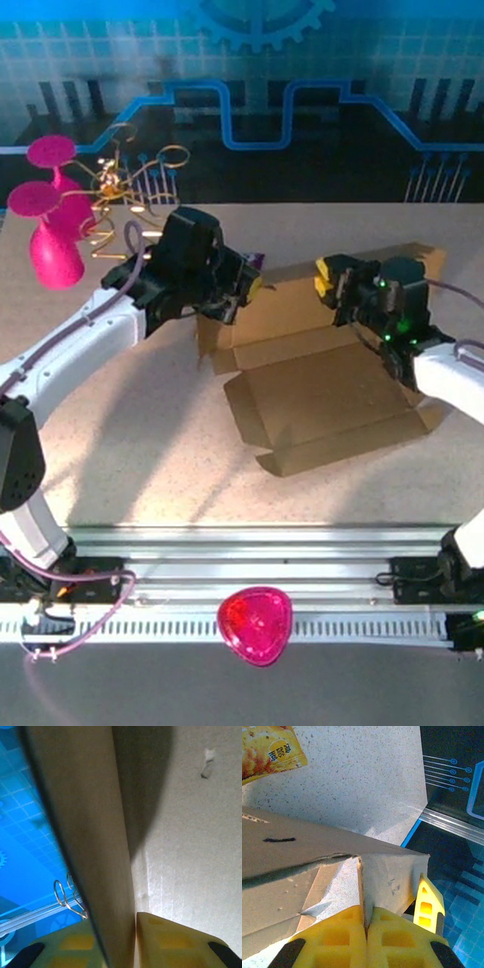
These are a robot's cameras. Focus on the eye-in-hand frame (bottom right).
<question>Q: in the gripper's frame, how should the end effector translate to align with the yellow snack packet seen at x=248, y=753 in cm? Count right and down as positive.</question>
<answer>-11.8, -6.7</answer>
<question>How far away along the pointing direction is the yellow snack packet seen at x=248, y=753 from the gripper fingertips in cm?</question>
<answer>14.3</answer>
